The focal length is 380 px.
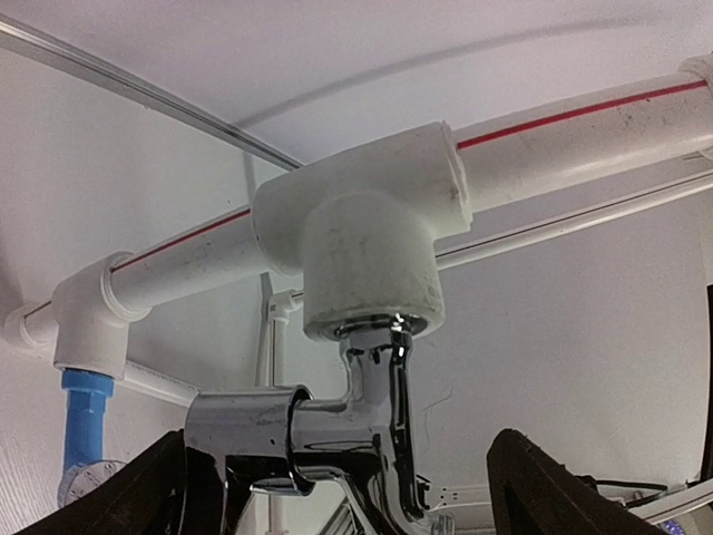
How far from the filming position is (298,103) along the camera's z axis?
0.566 m

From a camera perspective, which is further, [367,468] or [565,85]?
[565,85]

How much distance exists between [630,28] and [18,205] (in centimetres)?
77.8

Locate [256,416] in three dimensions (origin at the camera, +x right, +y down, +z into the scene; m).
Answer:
(-0.023, 0.040, 0.091)

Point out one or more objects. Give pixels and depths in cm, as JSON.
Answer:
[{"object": "white tee fitting", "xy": [368, 256], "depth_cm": 9.6}, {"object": "silver faucet", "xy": [379, 390], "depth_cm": 9.1}]

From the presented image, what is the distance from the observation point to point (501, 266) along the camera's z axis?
0.878 metres

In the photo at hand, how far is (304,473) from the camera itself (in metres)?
0.087

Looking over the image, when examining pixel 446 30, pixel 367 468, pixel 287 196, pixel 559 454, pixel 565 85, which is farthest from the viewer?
pixel 559 454

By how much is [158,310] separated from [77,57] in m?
0.301

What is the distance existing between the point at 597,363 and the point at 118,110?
1070 millimetres

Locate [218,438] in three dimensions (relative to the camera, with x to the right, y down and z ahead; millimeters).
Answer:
(-34, 47, 89)

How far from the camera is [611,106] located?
86 mm

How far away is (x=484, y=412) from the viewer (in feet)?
2.889

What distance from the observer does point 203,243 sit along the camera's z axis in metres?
0.133

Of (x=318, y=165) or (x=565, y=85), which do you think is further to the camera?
(x=565, y=85)

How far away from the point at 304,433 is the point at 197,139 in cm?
49.4

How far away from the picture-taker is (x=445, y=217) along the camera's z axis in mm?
103

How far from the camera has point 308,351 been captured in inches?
27.39
